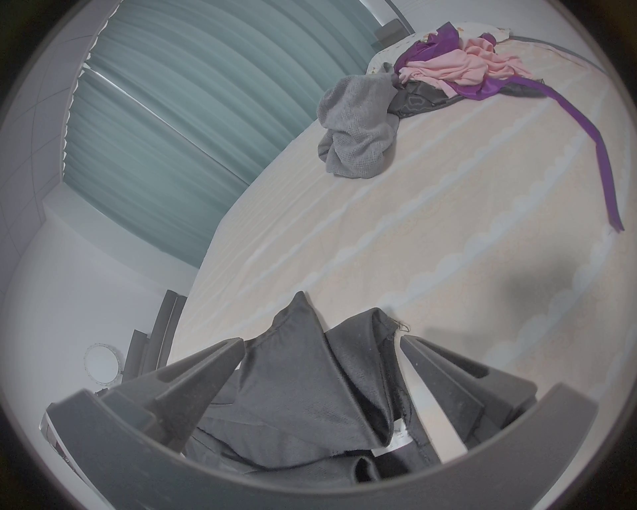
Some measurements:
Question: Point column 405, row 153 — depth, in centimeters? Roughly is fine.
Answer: About 21 cm from the camera.

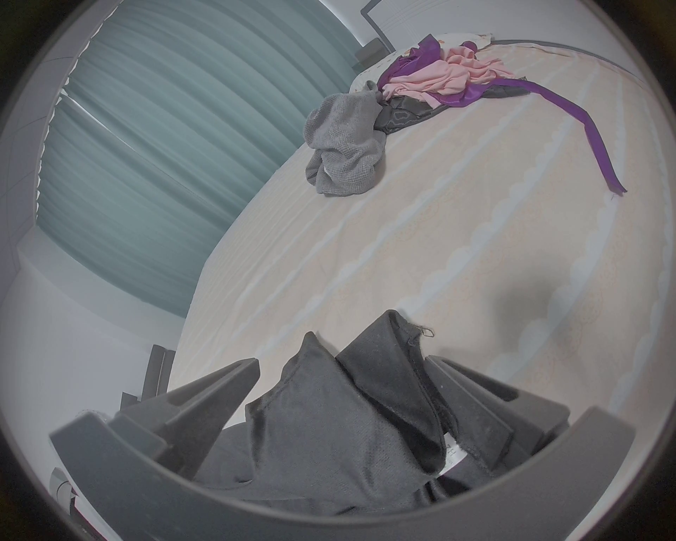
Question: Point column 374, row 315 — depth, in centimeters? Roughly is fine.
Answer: About 15 cm from the camera.

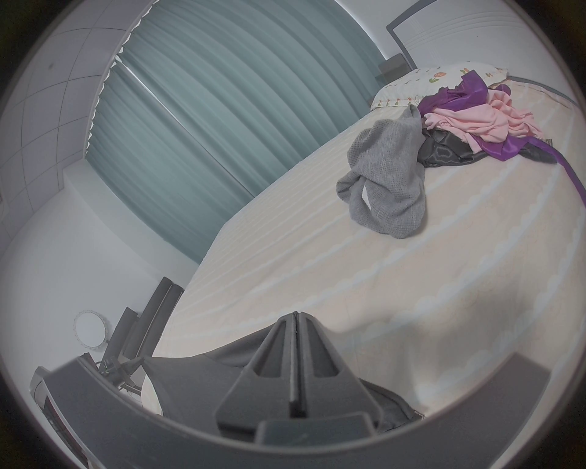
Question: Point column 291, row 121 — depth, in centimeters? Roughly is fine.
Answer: About 113 cm from the camera.

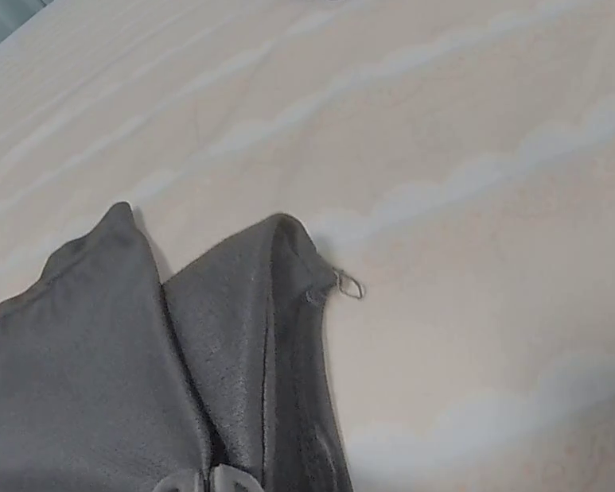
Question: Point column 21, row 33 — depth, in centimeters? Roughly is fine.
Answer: About 87 cm from the camera.

